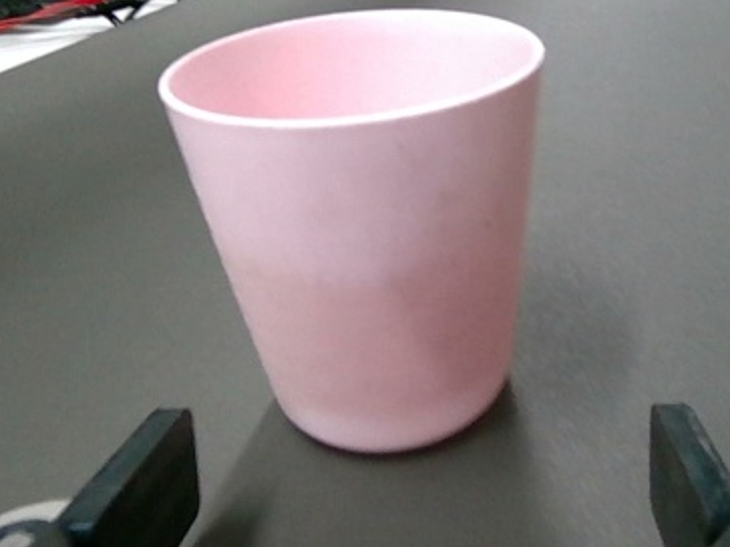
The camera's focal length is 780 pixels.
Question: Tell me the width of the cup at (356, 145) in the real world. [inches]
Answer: Roughly 2.5in.

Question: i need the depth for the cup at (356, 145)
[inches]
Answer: Roughly 5.0in.

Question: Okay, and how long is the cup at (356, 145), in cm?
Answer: Roughly 10.1cm.

